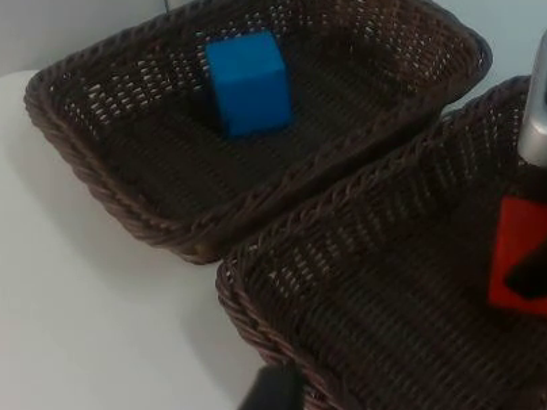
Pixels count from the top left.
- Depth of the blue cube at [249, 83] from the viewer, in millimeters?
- The blue cube at [249, 83] sits about 572 millimeters away.
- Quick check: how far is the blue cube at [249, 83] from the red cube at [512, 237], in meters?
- Roughly 0.208 meters in a straight line.
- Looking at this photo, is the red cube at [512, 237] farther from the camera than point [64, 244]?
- no
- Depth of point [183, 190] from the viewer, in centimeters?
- 57.6 centimeters or so.
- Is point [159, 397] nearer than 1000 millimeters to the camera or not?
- yes
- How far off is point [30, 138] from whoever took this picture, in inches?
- The camera is 25.2 inches from point [30, 138].
